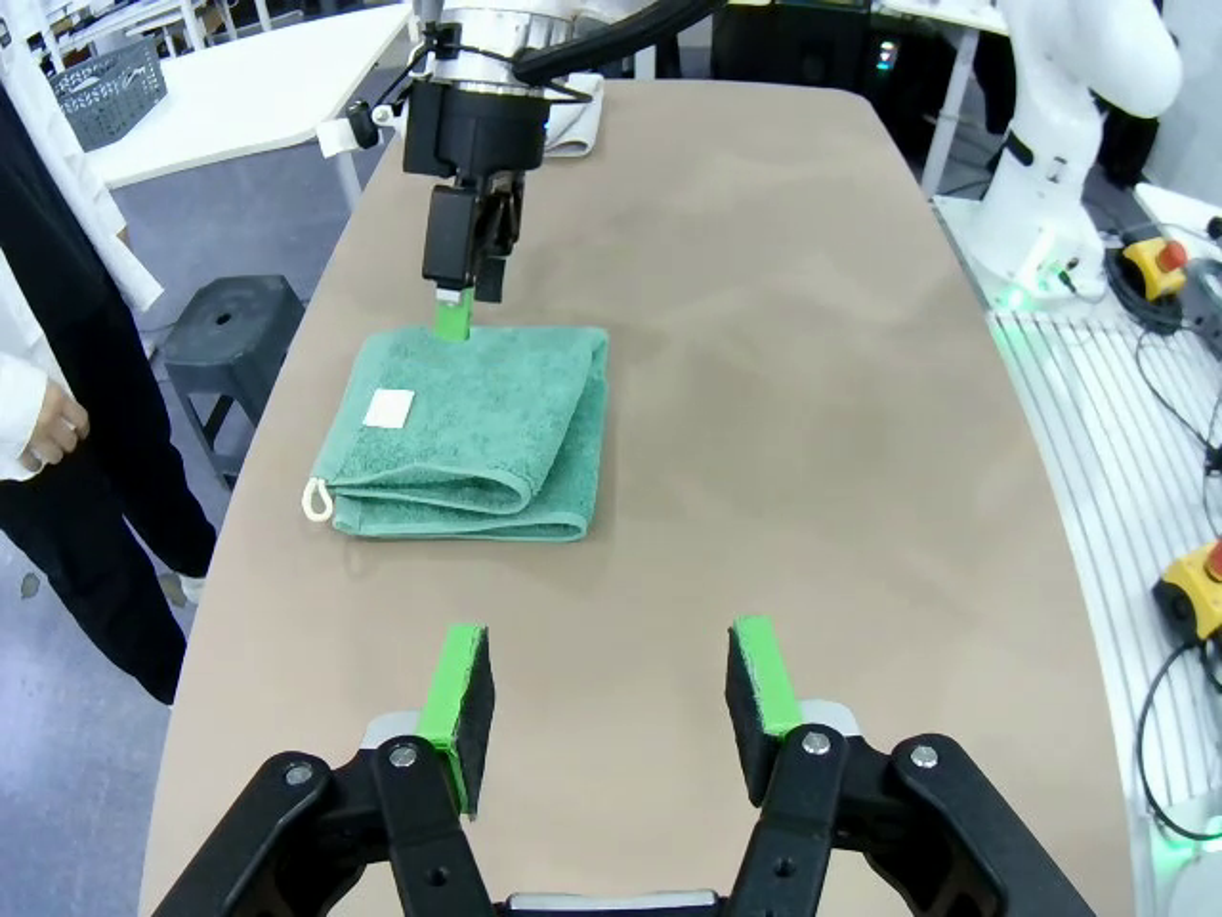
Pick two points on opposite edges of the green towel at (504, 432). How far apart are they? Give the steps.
True size ≈ 19.0 cm
Opposite edges: (331, 430), (602, 434)
Size in pixels = √((602 − 331)² + (434 − 430)²) = 271 px
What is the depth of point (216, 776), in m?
0.339
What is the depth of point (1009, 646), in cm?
37.6
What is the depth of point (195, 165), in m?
0.806
